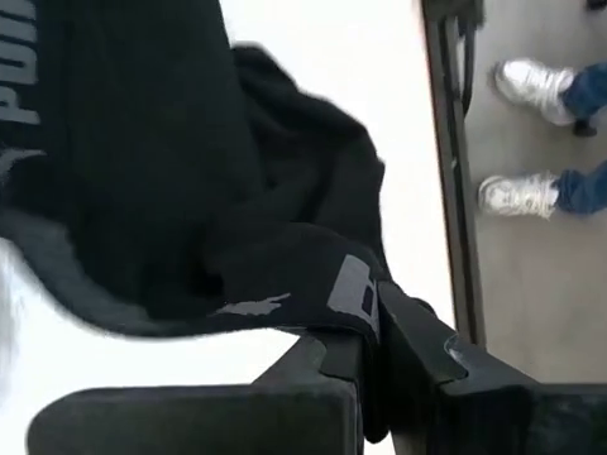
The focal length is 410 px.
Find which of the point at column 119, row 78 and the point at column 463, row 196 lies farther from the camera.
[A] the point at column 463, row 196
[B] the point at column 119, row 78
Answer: [A] the point at column 463, row 196
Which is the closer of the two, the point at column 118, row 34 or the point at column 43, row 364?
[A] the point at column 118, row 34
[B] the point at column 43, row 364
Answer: [A] the point at column 118, row 34
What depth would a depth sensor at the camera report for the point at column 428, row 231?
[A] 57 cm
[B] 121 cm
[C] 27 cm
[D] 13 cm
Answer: [C] 27 cm
